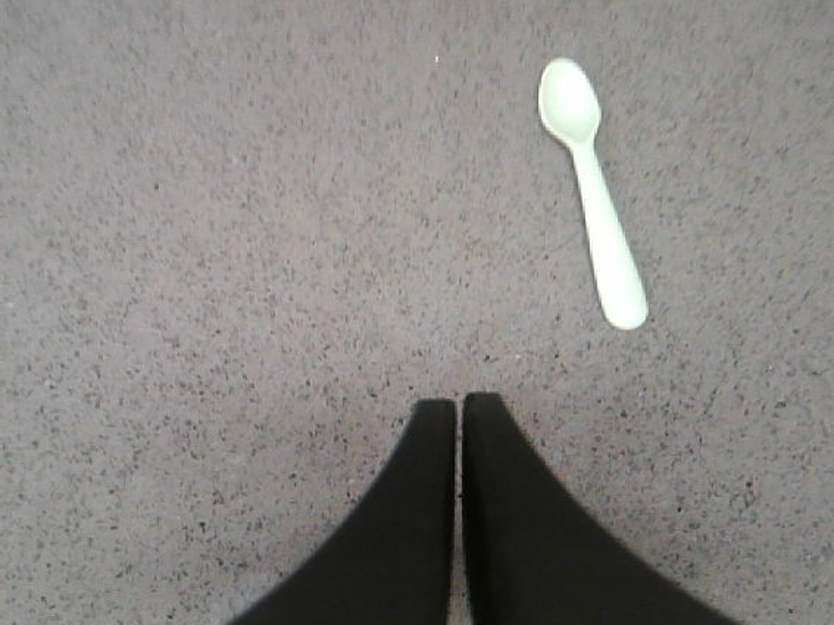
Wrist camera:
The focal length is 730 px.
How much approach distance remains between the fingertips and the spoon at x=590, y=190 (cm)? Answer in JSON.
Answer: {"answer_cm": 25.9}
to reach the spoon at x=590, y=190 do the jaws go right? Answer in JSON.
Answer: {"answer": true}
